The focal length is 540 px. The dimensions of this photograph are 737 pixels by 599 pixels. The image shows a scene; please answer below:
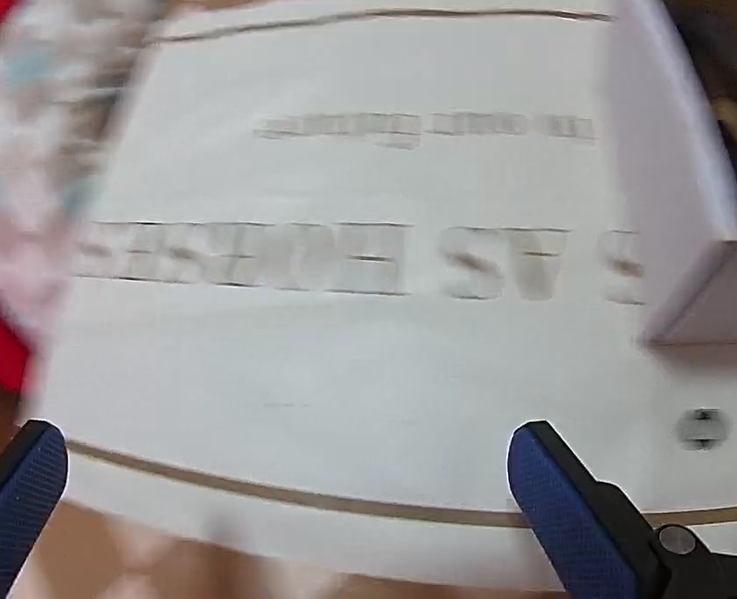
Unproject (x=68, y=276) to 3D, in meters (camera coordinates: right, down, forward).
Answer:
(-0.137, -0.010, 0.222)

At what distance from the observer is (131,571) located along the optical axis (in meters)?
0.166

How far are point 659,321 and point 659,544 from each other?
0.351ft

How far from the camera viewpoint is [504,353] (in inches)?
7.08

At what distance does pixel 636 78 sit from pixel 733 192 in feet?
0.247

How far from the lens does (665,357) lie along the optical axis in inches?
6.66

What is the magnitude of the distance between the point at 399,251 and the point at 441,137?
55 millimetres

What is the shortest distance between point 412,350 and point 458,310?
0.070 feet

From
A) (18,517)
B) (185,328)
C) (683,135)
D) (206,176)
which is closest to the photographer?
(18,517)

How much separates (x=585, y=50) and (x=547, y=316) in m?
0.137

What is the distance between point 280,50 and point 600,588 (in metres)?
0.266

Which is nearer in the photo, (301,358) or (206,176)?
(301,358)

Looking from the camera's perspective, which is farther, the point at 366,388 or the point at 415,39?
the point at 415,39

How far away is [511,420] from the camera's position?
0.171m

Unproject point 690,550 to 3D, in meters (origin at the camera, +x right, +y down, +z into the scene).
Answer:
(0.053, 0.040, 0.069)

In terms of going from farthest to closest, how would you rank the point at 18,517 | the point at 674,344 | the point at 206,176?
1. the point at 206,176
2. the point at 674,344
3. the point at 18,517

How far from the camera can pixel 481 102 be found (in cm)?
22.2

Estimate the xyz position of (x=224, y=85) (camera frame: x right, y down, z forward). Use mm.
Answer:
(-71, -108, 251)

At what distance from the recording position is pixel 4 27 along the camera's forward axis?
0.887ft

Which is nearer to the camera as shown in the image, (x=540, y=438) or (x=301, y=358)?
(x=540, y=438)

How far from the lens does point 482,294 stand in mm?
189

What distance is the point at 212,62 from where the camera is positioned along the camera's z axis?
0.857 ft

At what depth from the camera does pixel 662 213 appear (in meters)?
0.155
